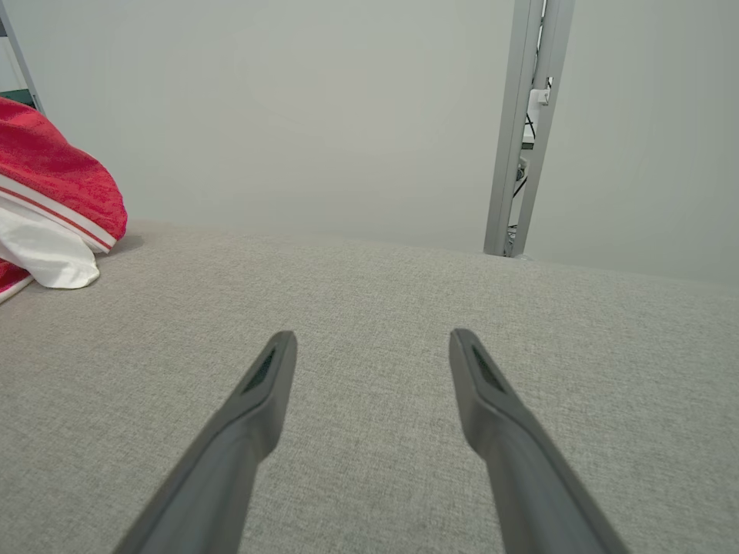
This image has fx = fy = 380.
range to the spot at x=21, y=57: 32.3 in
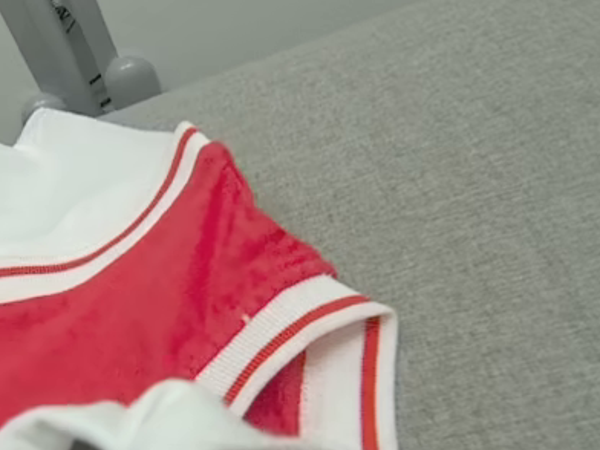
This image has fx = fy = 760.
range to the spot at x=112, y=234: 9.1 in
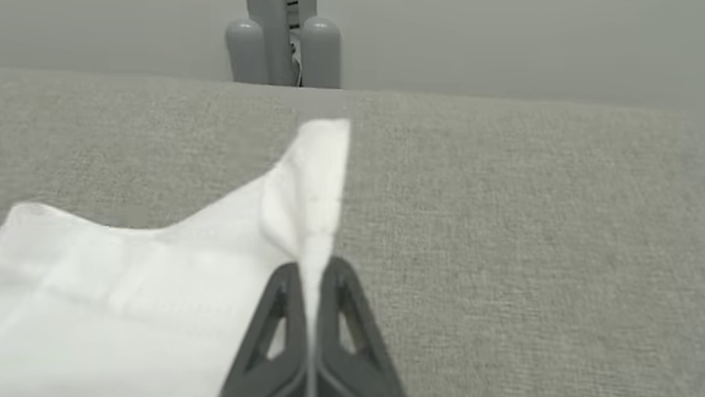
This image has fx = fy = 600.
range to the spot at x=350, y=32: 23.9 in
